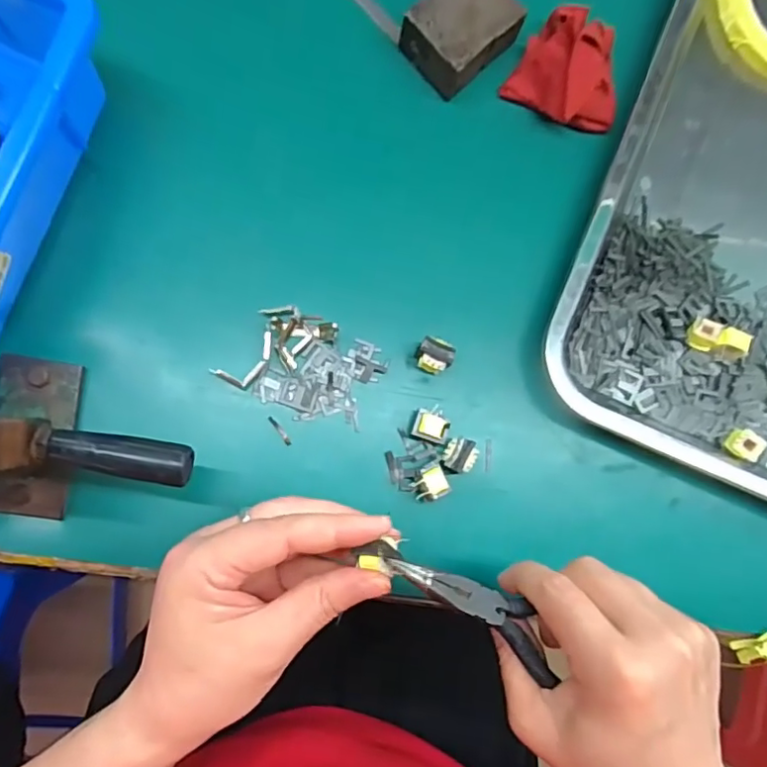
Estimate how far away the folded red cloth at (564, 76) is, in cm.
32.8
